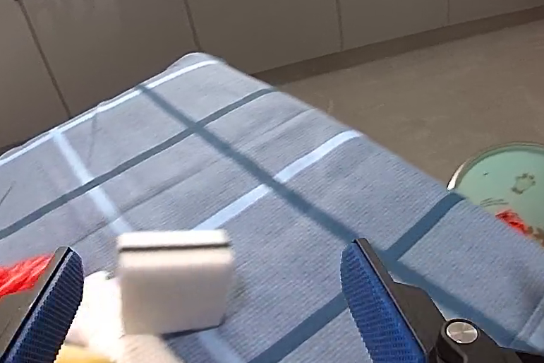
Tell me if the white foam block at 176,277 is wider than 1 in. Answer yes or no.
Yes
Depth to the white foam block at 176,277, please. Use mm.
204 mm
